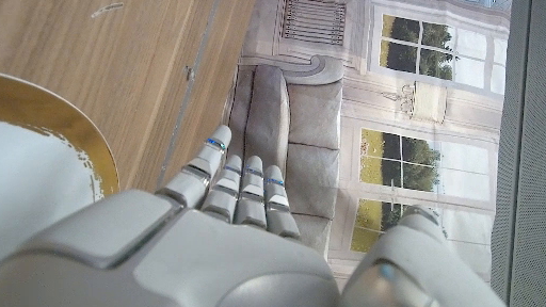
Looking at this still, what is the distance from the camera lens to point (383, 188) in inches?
25.84

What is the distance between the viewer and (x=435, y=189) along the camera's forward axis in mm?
667

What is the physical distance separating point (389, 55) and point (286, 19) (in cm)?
34.3

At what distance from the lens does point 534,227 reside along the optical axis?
3.656 ft

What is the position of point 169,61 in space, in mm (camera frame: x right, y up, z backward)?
(-137, 113, -342)

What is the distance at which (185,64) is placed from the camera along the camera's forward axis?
0.392 metres

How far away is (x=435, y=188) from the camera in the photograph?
66.8 cm

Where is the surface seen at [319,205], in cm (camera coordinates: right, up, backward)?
(13.7, -14.1, -67.5)

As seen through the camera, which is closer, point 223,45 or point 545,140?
point 223,45

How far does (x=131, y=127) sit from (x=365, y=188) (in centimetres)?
57.1

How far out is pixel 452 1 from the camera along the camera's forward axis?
78.8 cm

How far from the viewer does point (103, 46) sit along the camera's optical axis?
22.5 centimetres

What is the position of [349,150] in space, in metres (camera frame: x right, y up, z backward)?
(0.225, 0.006, -0.678)

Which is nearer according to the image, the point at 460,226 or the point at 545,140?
the point at 460,226

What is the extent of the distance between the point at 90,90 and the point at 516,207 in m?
1.887

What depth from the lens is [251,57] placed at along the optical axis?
742 mm

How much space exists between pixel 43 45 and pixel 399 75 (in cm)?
80.8

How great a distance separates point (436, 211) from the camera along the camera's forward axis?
0.653 m

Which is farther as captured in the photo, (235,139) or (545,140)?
(545,140)

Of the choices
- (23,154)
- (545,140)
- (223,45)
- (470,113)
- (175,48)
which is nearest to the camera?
(23,154)

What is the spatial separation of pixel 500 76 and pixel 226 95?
0.911m

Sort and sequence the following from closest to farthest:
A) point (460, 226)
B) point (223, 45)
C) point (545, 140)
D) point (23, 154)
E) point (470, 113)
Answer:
point (23, 154) → point (223, 45) → point (460, 226) → point (470, 113) → point (545, 140)

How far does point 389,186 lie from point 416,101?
277 millimetres
